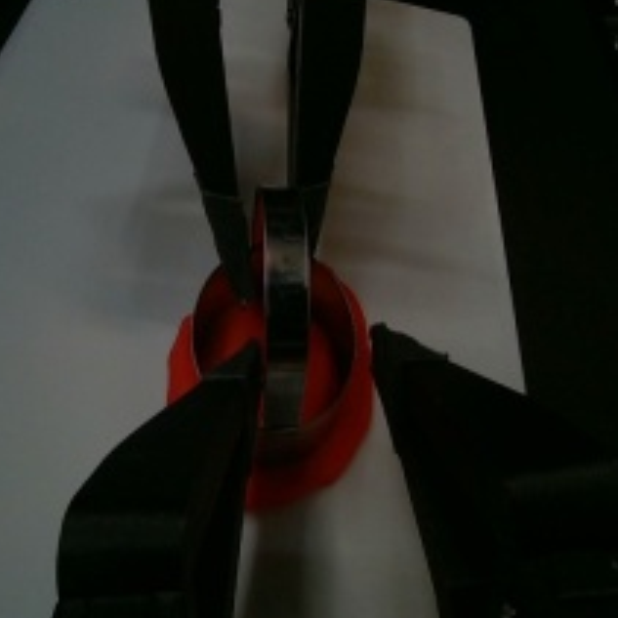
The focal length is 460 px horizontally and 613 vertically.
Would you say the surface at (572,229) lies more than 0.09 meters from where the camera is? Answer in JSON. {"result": true}
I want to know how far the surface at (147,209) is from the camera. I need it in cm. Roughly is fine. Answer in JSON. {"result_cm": 19}
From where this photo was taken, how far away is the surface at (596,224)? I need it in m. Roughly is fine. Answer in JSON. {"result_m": 0.22}
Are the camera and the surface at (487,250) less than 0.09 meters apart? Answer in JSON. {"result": false}
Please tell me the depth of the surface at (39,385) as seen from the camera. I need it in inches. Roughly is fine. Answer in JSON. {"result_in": 6}
